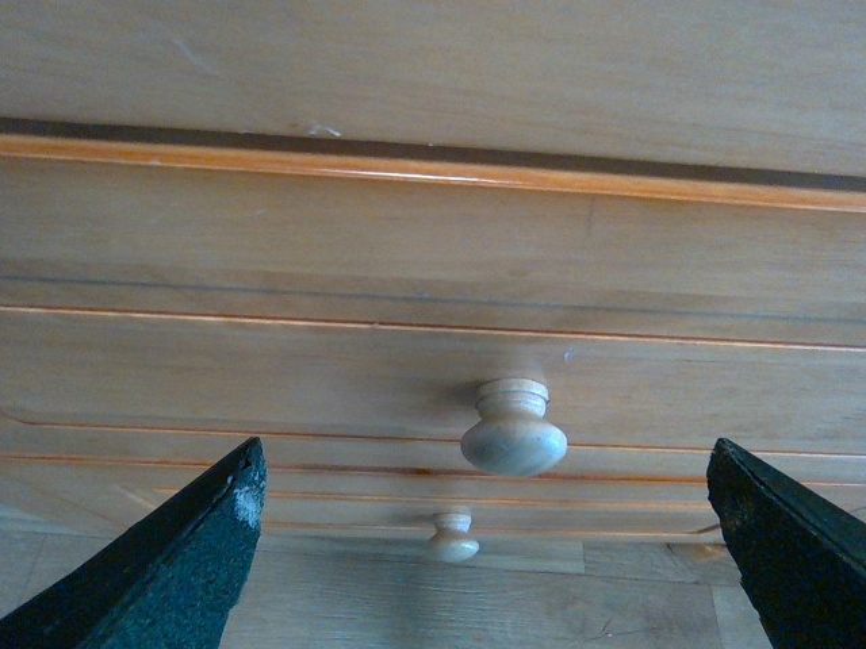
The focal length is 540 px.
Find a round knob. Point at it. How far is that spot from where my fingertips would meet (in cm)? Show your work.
Where the fingertips would meet: pixel (476, 451), depth ≈ 10.0 cm
Round knob: pixel (512, 442), depth ≈ 11.8 cm
Forward = object depth − fingertip depth = 11.8 − 10.0 = 1.8 cm
Right of the fingertips ≈ 0.9 cm
Down from the fingertips ≈ 0.2 cm
Straight-line distance = √(forward² + right² + down²) = √(1.8² + 0.9² + 0.2²) = 2.0 cm
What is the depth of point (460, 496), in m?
0.227
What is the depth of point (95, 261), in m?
0.087
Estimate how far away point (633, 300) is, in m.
0.094
